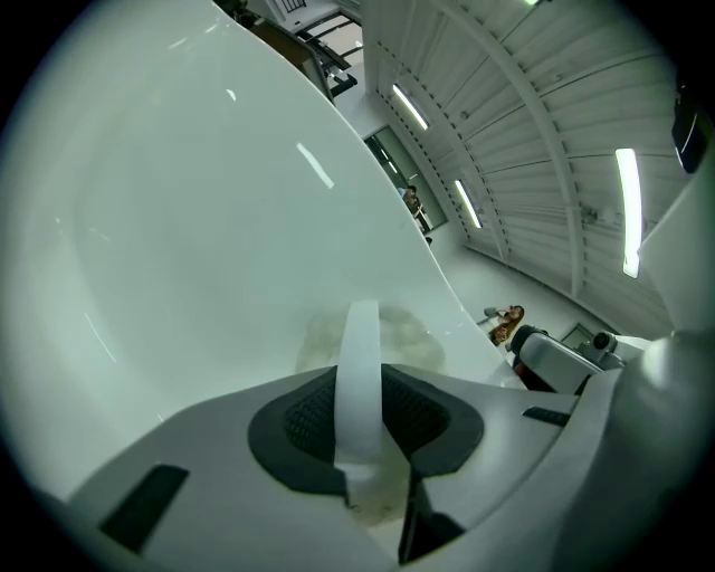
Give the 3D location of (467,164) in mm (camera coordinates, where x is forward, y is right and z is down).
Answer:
(2846, 2350, -2597)

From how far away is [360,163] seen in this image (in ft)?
0.509

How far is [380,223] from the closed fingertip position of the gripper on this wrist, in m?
0.136

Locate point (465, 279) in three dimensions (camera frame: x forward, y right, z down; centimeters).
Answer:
(438.0, 303.3, -12.1)

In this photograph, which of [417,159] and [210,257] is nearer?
[210,257]

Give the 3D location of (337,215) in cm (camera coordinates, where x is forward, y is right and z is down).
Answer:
(16.4, -2.2, -7.1)

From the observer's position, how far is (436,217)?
17.111 ft

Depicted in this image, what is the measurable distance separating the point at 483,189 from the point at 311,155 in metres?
4.421

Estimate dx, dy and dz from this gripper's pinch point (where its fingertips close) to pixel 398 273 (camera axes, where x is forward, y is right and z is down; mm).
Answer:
(85, 38, -66)

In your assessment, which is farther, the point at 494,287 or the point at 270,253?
the point at 494,287

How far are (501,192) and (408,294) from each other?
4087 millimetres

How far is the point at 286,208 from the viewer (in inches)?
5.96

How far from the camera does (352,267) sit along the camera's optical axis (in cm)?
18.3

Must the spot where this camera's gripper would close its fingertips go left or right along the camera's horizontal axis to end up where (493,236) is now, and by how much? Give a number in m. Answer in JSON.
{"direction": "right", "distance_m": 3.454}

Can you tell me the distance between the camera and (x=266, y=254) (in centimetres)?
15.7

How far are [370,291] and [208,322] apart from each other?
194mm

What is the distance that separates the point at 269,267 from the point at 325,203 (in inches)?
3.39

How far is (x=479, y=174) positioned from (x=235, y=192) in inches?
169.95

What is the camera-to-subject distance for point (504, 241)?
339.0 centimetres

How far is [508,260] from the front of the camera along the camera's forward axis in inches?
139.01

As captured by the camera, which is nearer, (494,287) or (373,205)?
(373,205)

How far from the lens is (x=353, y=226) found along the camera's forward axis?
171 mm

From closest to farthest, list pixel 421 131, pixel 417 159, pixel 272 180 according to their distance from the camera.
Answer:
pixel 272 180 < pixel 421 131 < pixel 417 159

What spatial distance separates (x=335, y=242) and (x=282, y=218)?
6.0cm

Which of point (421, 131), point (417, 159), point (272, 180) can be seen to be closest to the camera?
point (272, 180)

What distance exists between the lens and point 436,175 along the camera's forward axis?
443.4 centimetres
